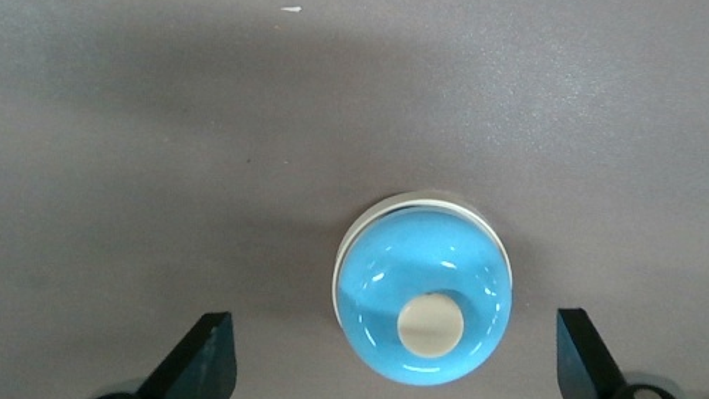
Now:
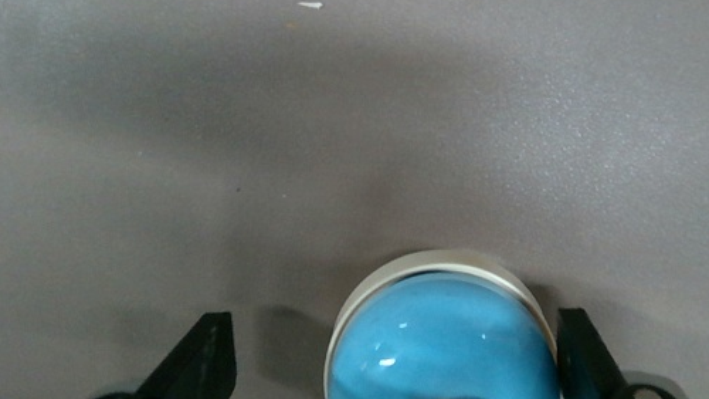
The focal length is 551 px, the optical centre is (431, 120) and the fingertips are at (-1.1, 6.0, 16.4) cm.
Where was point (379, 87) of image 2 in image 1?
[352, 69]
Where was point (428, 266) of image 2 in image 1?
[405, 203]
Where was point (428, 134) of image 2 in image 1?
[394, 102]
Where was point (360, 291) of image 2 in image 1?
[355, 227]
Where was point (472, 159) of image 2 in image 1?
[431, 119]
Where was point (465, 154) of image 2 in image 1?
[425, 115]
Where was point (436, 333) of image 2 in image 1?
[415, 250]
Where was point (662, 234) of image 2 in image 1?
[581, 163]
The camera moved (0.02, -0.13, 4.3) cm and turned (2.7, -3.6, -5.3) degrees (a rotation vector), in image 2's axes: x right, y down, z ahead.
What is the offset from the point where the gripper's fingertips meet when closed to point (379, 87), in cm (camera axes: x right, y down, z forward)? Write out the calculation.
Match in image 1: (352, 69)
Lens distortion: small
With the camera's turn undone = (352, 69) rotated by (-2.7, 3.6, 5.3) degrees = (391, 90)
Parallax in x = 391 - 379 = 12 px
Pixels from centre = 391 - 431 = -40 px
Depth = (focal length * move right - pixels from centre * move ahead) / parallax = (551 * 0.02 - (-40) * 4.3) / 12 = (11.02 - (-172)) / 12 = 183.02 / 12 = 15.3 cm
Right of the camera = (x - centre x) * depth / focal length = (379 - 431) * 15.3 / 551 = -1.4 cm
Down from the camera = (y - centre y) * depth / focal length = (87 - 120) * 15.3 / 551 = -0.9 cm
From the fingertips = (right, down, depth) - fingertips = (-1.4, -0.9, 15.3) - (-1.1, 6.0, 16.4) = (-0.3, -6.9, -1.1) cm
Between the fingers? no
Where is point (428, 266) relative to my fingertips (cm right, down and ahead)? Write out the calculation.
Match in image 1: (405, 203)
Lens distortion: small
With the camera's turn undone = (405, 203) rotated by (-2.7, 3.6, 5.3) degrees = (431, 228)
Parallax in y = 228 - 266 = -38 px
Pixels from centre = 228 - 120 = 108 px
Depth = (focal length * move down - pixels from centre * move ahead) / parallax = (551 * (-0.13) - 108 * 4.3) / (-38) = (-71.63 - 464.4) / (-38) = -536.03 / (-38) = 14.1 cm
Right of the camera = (x - centre x) * depth / focal length = (428 - 431) * 14.1 / 551 = -0.1 cm
Down from the camera = (y - centre y) * depth / focal length = (266 - 120) * 14.1 / 551 = 3.7 cm
From the fingertips = (right, down, depth) - fingertips = (-0.1, 3.7, 14.1) - (-1.1, 6.0, 16.4) = (1.0, -2.3, -2.3) cm
Between the fingers? no
